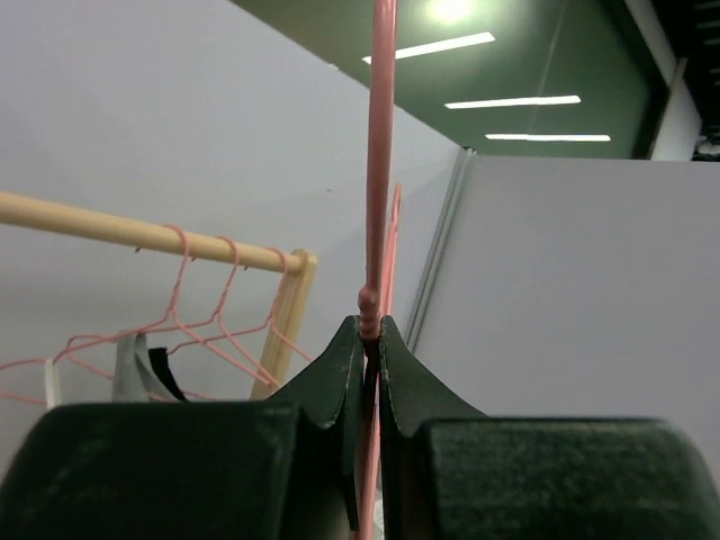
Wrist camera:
> Depth to the point at column 673, row 127, please. Measure in meters. Return JSON.
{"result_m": 2.57}
> Depth to the point at column 612, row 120, please. Measure in meters. Return JSON.
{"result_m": 2.23}
> Depth to the point at column 432, row 89, please. Measure in meters. Return JSON.
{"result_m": 1.42}
> Depth to the point at column 164, row 204, please. Measure in meters. Return JSON.
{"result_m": 0.71}
